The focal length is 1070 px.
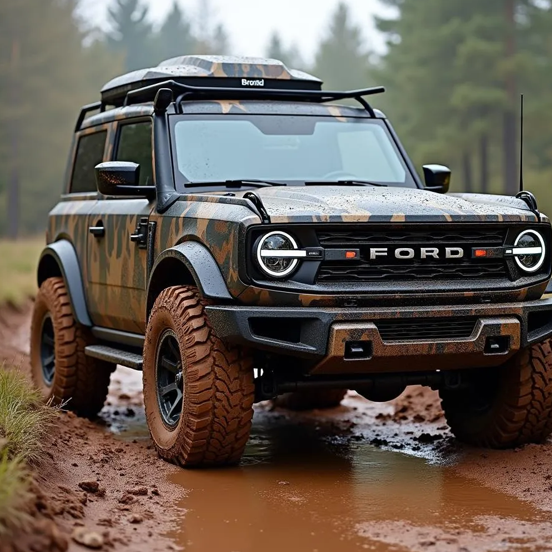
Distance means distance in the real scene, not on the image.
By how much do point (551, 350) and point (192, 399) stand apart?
213 centimetres

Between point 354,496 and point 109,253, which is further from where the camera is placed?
point 109,253

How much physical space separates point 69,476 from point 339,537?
169 centimetres

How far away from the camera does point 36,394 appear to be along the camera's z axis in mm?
6553

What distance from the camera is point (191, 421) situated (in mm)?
5676

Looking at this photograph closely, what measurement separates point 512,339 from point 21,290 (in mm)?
11453

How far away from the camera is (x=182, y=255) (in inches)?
233

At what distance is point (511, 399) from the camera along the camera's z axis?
6.19 metres

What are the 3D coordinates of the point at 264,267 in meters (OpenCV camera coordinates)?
(-0.06, -0.04, 5.43)

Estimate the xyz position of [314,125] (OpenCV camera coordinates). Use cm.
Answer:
(25, -100, 710)

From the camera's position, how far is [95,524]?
463cm

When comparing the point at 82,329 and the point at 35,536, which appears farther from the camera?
the point at 82,329

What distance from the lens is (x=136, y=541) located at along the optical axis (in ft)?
14.6

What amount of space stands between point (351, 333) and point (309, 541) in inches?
46.7

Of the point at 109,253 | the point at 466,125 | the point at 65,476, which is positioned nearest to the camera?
the point at 65,476

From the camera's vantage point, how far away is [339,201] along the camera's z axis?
5767 millimetres

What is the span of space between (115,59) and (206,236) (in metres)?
50.4

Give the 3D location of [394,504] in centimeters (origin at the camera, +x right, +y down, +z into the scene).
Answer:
(58, 111, 522)

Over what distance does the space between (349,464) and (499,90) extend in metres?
28.6

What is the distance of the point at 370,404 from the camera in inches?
352

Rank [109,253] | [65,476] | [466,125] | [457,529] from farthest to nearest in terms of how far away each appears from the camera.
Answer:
[466,125]
[109,253]
[65,476]
[457,529]

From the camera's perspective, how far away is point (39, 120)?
42.9 meters

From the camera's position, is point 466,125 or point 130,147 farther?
point 466,125
